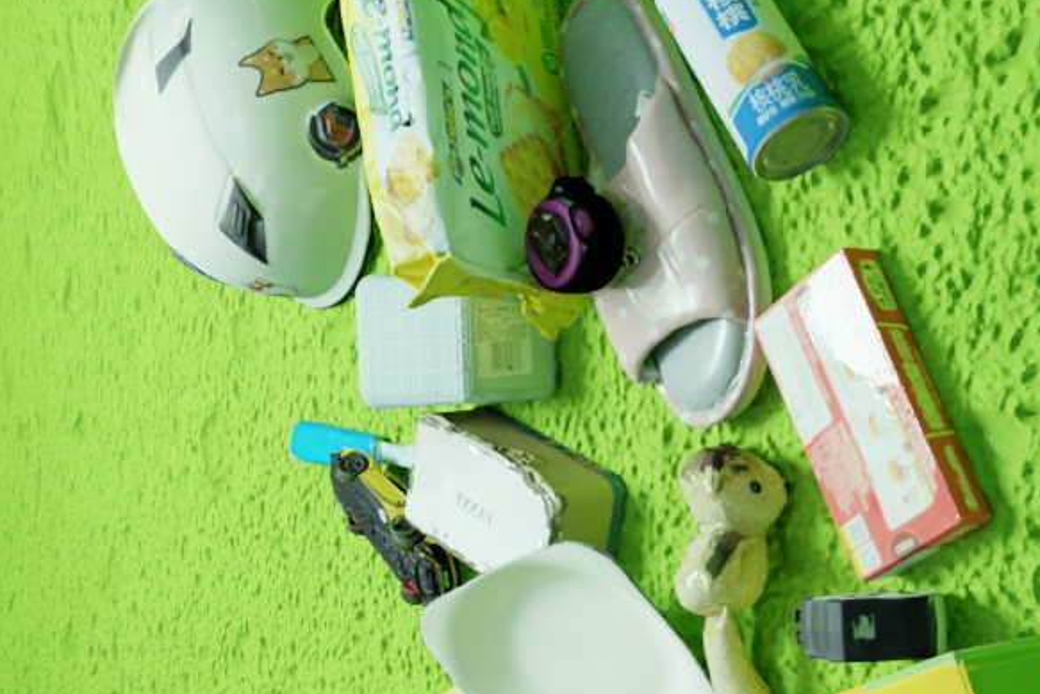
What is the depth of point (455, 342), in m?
1.021
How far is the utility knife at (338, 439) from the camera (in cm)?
125.6
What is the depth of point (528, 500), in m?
1.035
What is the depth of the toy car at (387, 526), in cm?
119.4
